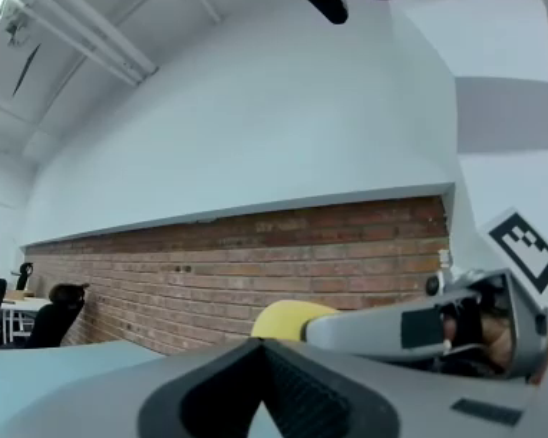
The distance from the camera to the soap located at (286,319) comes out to 13.8 centimeters.
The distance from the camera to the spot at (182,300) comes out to 93.1 centimeters.
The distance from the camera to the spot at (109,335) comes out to 107.9 centimeters.
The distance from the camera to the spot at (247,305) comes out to 81.2 centimeters.
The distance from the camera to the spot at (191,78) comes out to 119.7 centimeters.
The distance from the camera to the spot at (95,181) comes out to 135.4 centimeters.
